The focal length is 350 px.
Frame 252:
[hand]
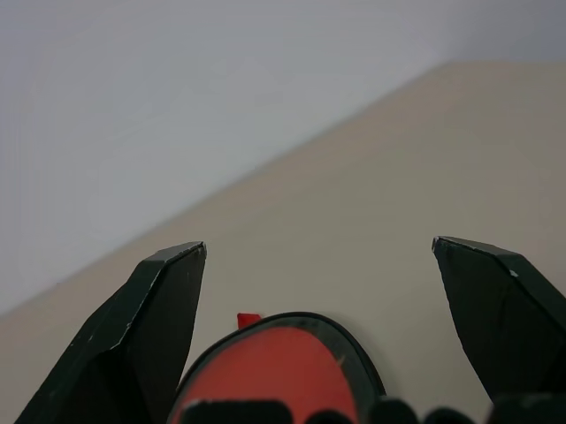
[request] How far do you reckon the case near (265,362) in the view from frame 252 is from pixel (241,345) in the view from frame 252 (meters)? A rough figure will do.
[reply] ~0.03 m
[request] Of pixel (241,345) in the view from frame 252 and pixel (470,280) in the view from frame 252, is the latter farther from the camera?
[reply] no
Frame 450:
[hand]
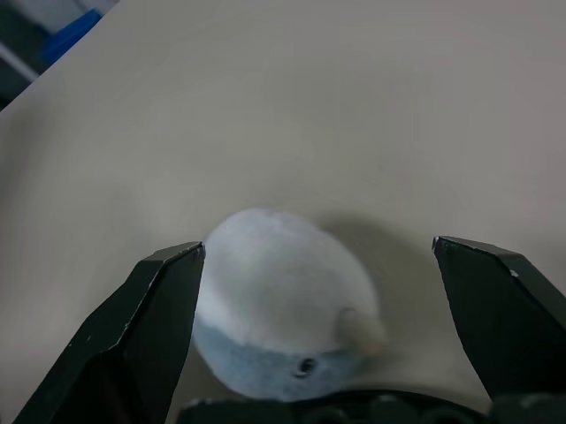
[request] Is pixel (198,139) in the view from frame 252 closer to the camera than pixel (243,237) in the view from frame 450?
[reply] no
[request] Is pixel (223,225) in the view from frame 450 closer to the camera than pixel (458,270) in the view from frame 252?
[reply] no
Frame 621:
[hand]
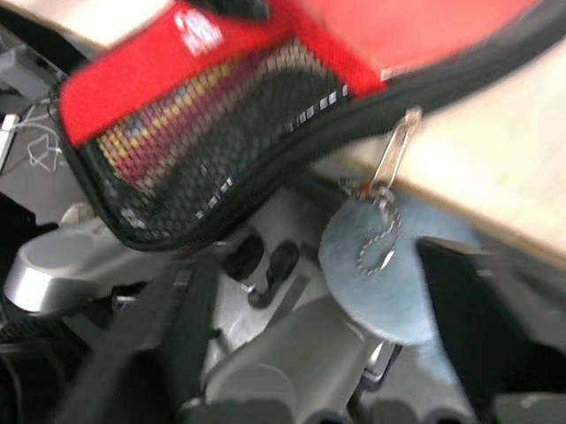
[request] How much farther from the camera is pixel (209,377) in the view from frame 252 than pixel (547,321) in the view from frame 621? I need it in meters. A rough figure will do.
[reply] 0.18 m
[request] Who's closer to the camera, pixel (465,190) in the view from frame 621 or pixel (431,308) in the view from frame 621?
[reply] pixel (431,308) in the view from frame 621
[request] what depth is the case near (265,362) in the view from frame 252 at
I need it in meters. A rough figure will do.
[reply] ~0.24 m
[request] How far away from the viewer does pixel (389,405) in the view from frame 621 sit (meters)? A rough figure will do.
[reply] ~0.06 m
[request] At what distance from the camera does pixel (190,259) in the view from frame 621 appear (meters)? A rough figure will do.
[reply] ~0.08 m
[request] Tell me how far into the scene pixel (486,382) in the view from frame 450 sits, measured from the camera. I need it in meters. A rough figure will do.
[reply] ~0.08 m
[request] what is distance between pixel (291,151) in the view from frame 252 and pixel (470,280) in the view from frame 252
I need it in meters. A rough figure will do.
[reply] ~0.52 m
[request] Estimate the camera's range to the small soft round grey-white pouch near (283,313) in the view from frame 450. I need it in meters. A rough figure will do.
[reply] ~0.12 m
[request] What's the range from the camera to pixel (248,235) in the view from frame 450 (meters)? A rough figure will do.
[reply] ~0.15 m
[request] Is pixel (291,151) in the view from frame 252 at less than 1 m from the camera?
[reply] yes
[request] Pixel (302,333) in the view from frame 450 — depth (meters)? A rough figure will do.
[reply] ~0.12 m
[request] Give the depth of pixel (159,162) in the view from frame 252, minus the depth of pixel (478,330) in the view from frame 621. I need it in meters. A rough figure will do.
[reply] 0.52 m
